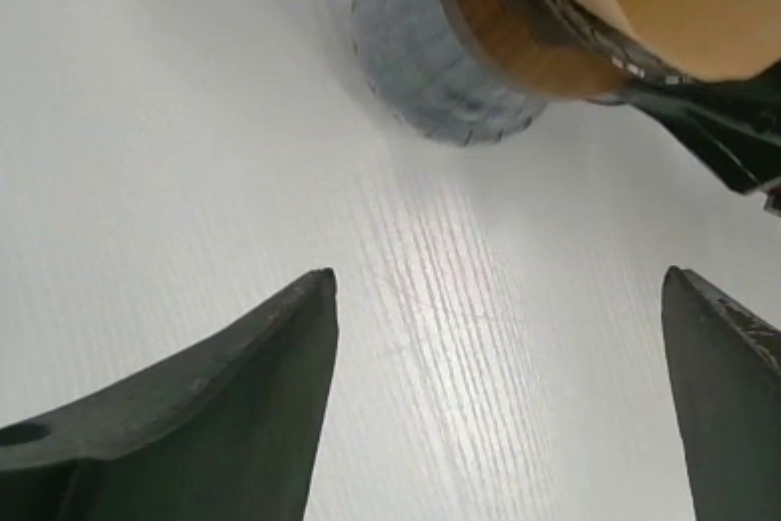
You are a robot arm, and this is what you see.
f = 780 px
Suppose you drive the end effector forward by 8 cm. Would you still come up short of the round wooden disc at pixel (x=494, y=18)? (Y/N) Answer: Y
